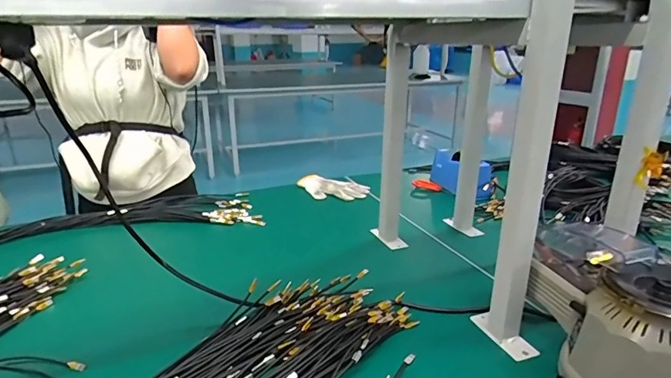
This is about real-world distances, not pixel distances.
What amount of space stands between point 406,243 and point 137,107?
0.80 meters

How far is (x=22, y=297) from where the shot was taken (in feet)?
2.28

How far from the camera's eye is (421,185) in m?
1.23

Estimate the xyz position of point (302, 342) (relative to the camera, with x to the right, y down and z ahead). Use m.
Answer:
(-0.045, 0.209, 0.590)

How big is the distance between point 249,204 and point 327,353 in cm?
62.9

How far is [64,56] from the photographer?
1158 mm

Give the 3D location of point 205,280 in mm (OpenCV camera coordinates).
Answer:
(-273, 192, 912)

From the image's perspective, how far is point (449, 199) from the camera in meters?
1.15

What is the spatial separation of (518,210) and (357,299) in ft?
0.91

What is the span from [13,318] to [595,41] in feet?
3.17

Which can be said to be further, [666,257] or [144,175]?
[144,175]

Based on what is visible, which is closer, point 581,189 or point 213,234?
point 213,234

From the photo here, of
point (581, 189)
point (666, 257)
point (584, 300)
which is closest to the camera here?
point (584, 300)

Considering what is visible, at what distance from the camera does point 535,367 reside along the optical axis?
555 millimetres

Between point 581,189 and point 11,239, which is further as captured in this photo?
point 581,189

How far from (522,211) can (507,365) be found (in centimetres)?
20.4

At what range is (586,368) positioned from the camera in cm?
47.4

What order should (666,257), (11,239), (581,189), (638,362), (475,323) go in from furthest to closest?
(581,189), (11,239), (666,257), (475,323), (638,362)

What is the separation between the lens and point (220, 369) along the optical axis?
1.745 feet

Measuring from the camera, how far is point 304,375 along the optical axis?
1.661ft

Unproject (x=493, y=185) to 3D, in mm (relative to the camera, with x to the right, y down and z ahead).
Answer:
(420, -8, 1145)

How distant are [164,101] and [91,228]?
0.39 metres

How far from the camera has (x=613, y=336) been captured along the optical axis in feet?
1.48
